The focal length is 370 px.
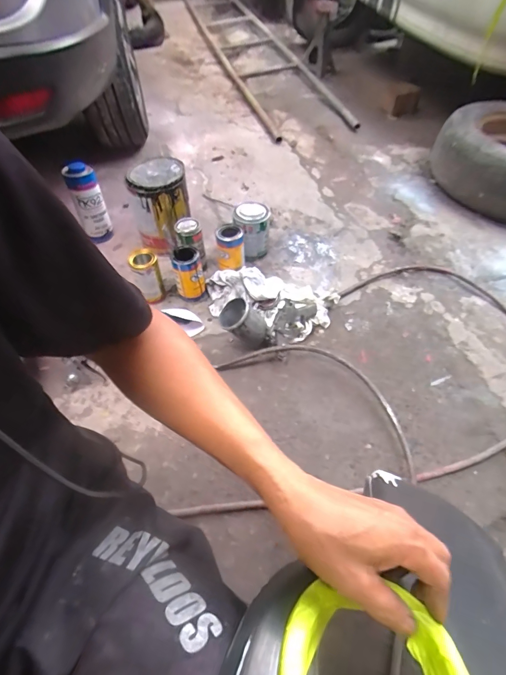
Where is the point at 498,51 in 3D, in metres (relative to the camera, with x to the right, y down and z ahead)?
(0.830, -0.966, 1.284)

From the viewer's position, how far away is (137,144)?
1.441 meters

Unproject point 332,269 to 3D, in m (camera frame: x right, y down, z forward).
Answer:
(0.226, -0.191, 1.047)

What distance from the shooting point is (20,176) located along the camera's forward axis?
210mm

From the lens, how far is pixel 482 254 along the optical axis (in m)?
1.068

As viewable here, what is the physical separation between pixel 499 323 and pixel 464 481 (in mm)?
440

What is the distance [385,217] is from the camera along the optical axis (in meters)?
1.228

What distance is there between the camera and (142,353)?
33.5 cm

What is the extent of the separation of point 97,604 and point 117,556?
0.036 meters

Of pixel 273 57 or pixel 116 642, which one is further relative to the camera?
pixel 273 57

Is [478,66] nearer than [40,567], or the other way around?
[40,567]

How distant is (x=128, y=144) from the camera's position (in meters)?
1.422

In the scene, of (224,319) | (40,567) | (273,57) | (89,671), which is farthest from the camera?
(273,57)

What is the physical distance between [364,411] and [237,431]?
543 mm

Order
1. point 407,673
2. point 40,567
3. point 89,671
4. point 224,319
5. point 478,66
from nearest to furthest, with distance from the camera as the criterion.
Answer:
point 89,671 < point 40,567 < point 407,673 < point 224,319 < point 478,66

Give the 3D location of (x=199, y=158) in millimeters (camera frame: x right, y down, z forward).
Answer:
(-213, -716, 1504)

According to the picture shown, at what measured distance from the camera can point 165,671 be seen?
0.787ft

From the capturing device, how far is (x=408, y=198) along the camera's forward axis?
50.20 inches

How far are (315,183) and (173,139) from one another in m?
0.691

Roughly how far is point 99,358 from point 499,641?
0.440 meters

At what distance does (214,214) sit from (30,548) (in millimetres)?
1130

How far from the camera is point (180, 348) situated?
0.350m
